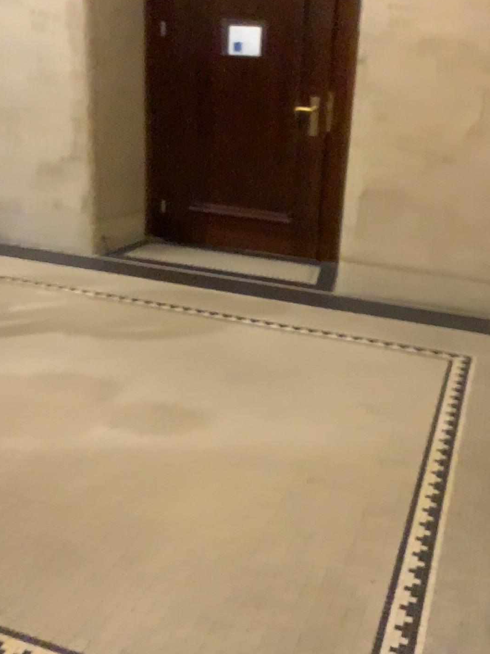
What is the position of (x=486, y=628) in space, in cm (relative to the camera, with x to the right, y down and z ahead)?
(64, 79, 201)

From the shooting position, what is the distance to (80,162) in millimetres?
4753

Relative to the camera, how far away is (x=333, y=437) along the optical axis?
9.57 feet

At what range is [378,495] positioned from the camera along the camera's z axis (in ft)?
8.39

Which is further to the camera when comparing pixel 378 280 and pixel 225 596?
pixel 378 280

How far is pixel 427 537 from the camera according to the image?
2351 millimetres

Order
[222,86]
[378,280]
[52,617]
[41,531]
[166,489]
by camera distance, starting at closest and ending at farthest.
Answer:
[52,617], [41,531], [166,489], [378,280], [222,86]

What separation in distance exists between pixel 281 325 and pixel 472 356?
3.21 ft

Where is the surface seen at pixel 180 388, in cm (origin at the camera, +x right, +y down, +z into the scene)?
(-28, 26, 326)

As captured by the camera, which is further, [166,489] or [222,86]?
[222,86]

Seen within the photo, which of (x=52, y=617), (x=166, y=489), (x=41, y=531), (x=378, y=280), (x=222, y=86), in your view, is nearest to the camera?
(x=52, y=617)

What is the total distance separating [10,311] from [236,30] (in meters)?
2.30

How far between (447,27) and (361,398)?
200 centimetres

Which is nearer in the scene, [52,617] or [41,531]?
[52,617]

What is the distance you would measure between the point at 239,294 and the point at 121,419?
1.57 m

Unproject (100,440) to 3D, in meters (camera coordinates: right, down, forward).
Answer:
(-0.54, 0.42, 2.82)

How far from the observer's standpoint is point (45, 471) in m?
2.62

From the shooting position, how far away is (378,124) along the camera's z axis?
160 inches

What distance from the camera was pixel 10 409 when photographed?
302cm

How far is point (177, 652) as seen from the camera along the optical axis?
1.89 metres

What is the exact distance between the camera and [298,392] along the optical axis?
10.7 feet

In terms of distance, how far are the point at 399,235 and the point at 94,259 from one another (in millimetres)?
1976

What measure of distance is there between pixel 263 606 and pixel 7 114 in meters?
3.81
